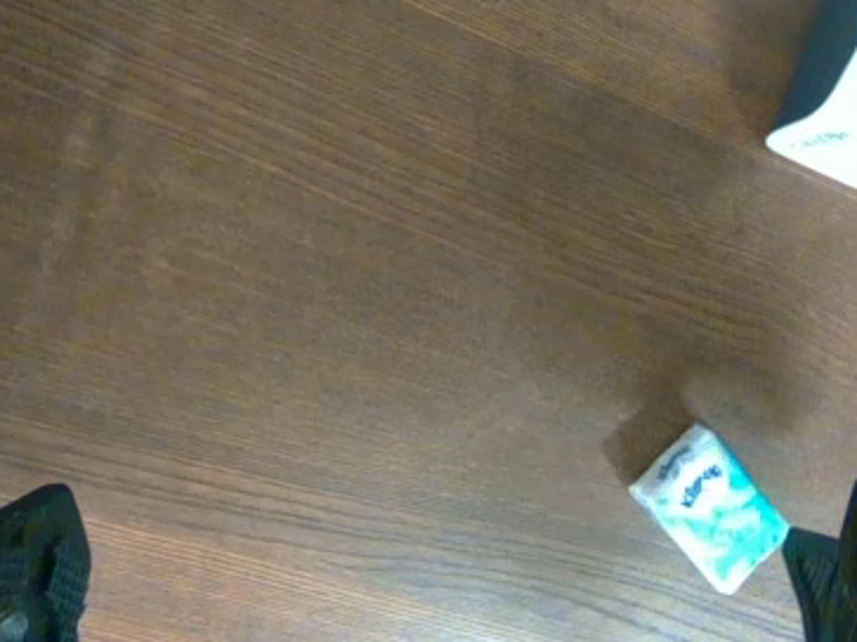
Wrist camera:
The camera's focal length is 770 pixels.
the teal packet left/right from fingers: right by 4.6 inches
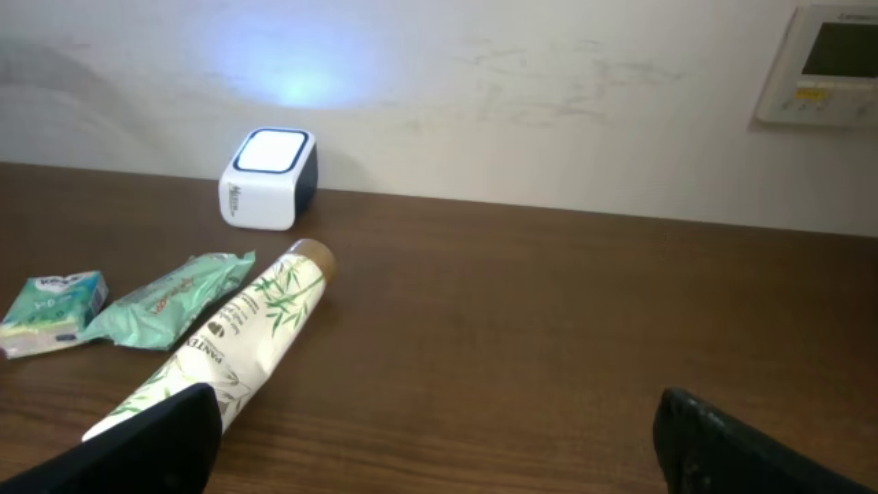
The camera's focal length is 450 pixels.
the teal packet @ x=147, y=317 left/right from fingers: left by 8.4 inches
